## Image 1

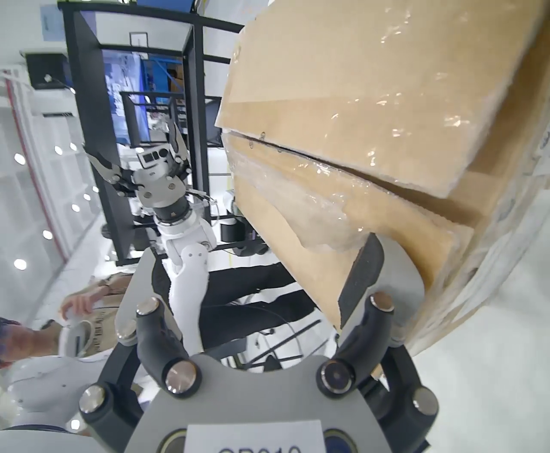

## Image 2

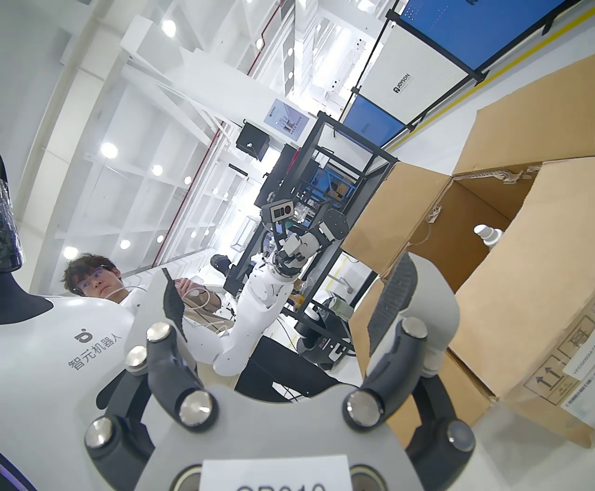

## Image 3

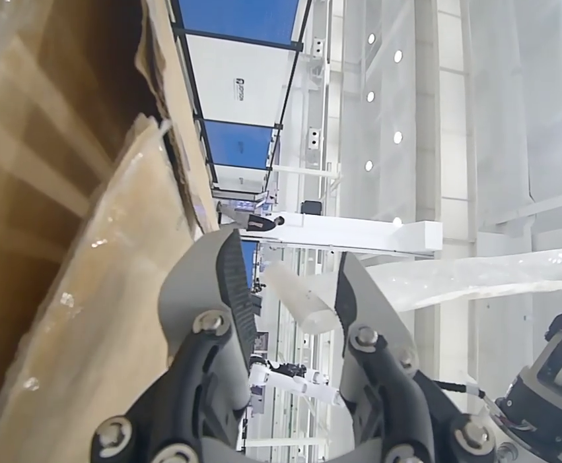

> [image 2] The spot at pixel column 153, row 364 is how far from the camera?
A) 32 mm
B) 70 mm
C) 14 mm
B
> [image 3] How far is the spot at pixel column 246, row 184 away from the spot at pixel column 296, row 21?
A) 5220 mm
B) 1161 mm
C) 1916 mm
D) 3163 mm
D
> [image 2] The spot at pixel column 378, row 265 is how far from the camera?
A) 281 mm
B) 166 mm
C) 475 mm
C
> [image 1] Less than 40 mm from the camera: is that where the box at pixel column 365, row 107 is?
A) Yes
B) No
B
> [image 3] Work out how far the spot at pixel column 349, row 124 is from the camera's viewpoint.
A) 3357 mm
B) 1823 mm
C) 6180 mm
C
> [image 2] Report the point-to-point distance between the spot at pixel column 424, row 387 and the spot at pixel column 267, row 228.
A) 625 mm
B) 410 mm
B
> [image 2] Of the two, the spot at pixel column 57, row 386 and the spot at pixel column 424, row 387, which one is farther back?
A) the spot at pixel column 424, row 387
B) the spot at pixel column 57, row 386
B
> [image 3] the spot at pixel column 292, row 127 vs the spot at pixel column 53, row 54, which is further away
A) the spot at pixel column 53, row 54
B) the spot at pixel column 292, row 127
B
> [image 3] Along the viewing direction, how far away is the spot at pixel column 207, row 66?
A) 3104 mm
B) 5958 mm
A
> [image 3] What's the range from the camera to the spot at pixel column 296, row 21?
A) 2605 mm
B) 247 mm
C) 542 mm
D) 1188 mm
A
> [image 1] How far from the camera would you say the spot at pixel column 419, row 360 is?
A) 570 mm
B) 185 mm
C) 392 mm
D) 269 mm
D
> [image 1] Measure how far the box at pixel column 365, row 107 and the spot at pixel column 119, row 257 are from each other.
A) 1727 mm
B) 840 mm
B
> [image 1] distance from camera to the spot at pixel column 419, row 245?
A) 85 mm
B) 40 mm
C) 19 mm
A
